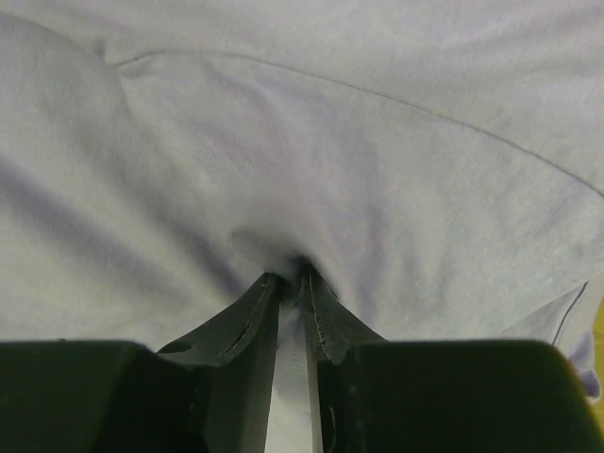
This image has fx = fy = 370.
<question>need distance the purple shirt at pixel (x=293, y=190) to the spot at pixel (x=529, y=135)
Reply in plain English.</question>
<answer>Taking depth into account, the purple shirt at pixel (x=293, y=190) and the spot at pixel (x=529, y=135) are 4.0 inches apart.</answer>
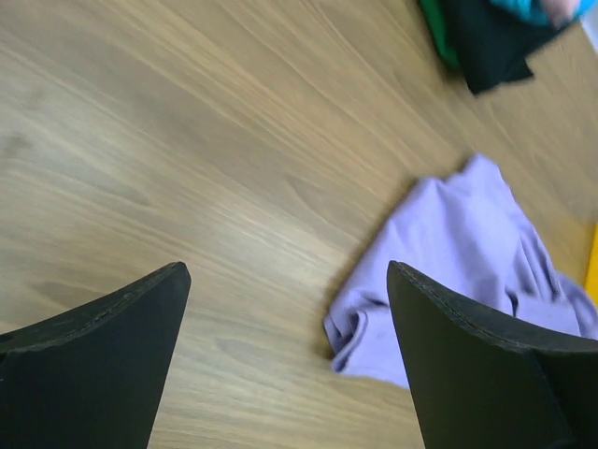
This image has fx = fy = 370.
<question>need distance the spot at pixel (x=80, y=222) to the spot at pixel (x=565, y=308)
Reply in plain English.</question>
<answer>Taking depth into account, the spot at pixel (x=80, y=222) and the spot at pixel (x=565, y=308) are 20.7 inches apart.</answer>
